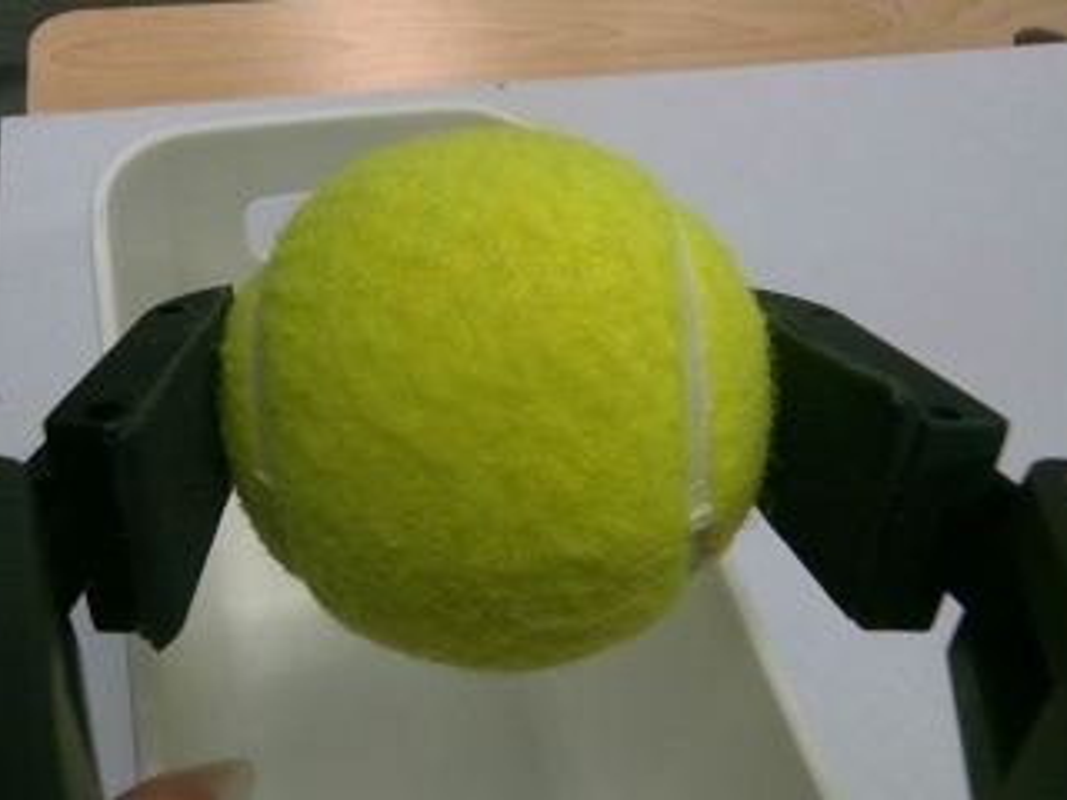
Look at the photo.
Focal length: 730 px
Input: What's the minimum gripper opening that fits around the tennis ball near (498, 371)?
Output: 5.0 cm
